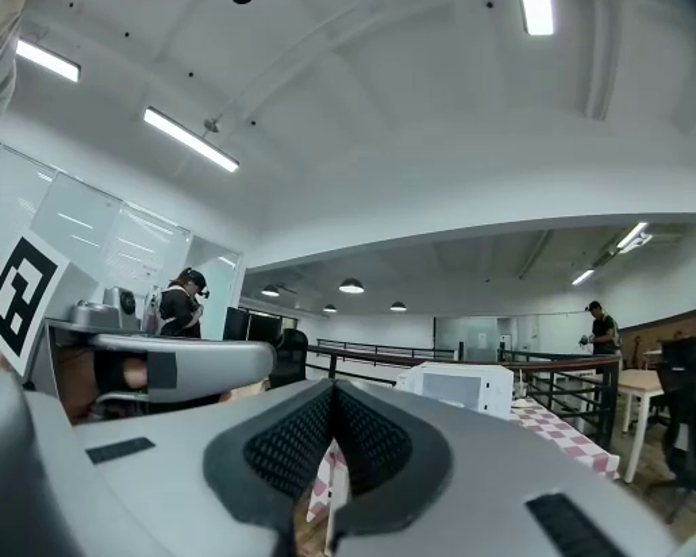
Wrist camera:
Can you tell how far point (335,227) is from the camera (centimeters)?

about 255.9 cm

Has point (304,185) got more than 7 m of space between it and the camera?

no

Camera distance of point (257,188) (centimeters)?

about 347.1 cm

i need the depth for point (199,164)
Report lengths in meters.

about 2.560 m

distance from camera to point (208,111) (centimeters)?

about 194.8 cm

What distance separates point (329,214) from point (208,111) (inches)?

about 87.8 in

